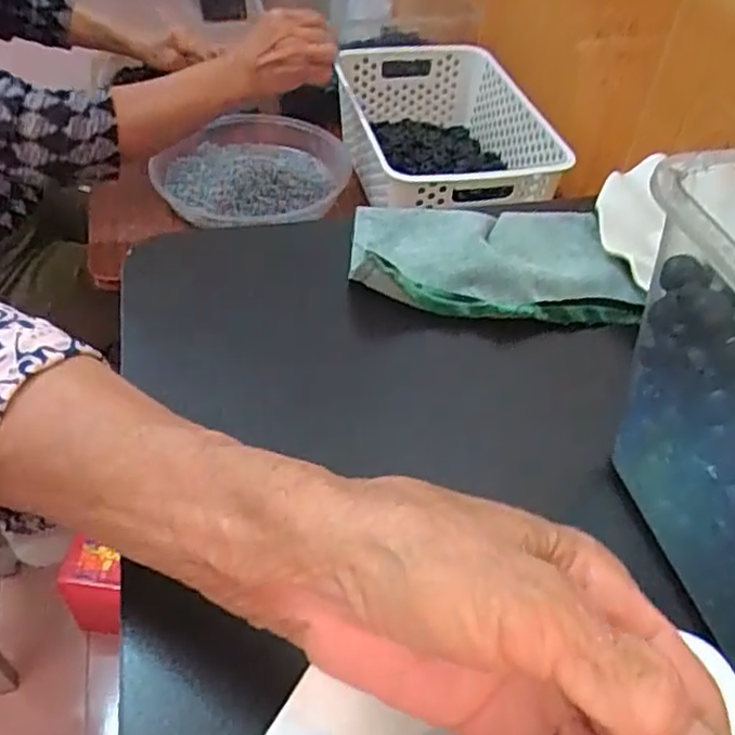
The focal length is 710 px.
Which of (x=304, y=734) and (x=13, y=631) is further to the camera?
(x=13, y=631)

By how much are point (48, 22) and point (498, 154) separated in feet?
2.541

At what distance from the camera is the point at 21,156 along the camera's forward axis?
26.89 inches

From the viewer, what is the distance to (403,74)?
0.962 metres

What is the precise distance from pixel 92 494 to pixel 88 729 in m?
0.968

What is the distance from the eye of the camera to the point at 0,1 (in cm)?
114.0

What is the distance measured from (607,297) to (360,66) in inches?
25.62

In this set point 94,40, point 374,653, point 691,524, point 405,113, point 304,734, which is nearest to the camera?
point 374,653

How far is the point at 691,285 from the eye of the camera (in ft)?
0.828

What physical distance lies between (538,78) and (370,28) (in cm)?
30.3

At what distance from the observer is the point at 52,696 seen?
101.9 centimetres

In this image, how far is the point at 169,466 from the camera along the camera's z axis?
220 millimetres

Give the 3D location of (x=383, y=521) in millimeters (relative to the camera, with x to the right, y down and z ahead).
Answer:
(4, 39, 180)

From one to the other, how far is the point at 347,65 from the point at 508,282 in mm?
646

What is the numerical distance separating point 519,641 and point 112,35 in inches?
47.66

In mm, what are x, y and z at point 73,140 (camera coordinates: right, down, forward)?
(-284, -219, 680)

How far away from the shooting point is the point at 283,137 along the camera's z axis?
3.321 ft

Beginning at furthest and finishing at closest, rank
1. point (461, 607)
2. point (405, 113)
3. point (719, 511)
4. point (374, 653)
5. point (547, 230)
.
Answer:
point (405, 113), point (547, 230), point (719, 511), point (374, 653), point (461, 607)

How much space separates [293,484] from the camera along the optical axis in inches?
7.73

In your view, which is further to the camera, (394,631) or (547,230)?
(547,230)

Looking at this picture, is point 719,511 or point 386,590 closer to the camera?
point 386,590

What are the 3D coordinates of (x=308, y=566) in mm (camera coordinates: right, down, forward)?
(-15, 52, 185)

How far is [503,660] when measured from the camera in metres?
0.165
